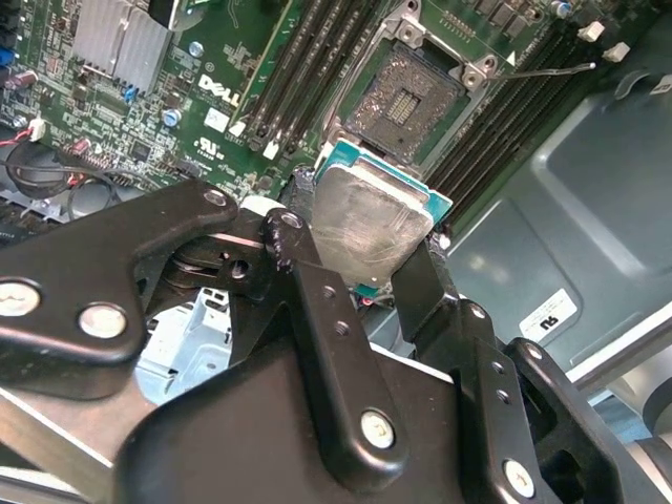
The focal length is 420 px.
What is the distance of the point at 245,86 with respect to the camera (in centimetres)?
25.1

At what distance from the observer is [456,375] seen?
0.312 feet

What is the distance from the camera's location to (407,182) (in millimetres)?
139

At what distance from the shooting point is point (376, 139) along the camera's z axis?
0.26 meters

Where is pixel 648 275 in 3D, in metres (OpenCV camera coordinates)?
(0.130, 0.011, 0.171)

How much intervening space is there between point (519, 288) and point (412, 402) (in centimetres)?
17.8

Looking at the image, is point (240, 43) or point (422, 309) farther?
point (240, 43)

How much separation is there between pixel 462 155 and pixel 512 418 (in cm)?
22.1

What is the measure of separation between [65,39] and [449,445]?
0.937ft

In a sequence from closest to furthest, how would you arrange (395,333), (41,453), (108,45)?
(41,453) → (108,45) → (395,333)

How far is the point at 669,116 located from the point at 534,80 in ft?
0.24

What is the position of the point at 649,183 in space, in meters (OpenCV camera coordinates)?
(0.148, -0.031, 0.193)

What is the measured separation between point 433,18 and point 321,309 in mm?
211

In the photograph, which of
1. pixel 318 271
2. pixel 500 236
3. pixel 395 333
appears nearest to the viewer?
pixel 318 271

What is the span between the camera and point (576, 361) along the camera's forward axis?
175mm

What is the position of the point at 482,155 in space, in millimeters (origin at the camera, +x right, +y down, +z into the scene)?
(97, -62, 273)

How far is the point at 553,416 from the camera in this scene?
0.318 ft

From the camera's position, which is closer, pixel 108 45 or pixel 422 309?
pixel 422 309

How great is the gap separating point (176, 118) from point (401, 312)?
0.20 metres

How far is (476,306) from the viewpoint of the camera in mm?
122

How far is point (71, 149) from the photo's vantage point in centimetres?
27.1

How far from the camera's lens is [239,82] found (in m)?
0.25
